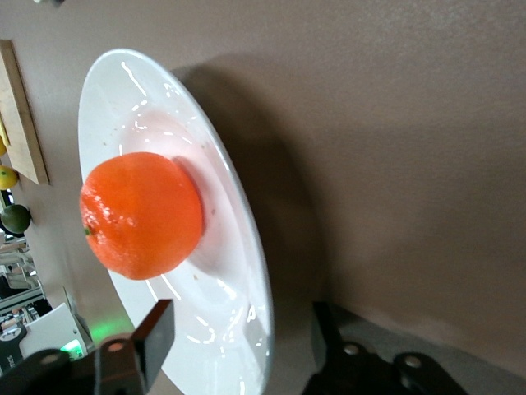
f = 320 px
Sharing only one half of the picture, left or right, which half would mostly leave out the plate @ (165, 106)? right
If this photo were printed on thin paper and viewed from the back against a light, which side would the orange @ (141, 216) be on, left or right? right
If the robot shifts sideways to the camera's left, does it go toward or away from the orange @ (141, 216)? toward
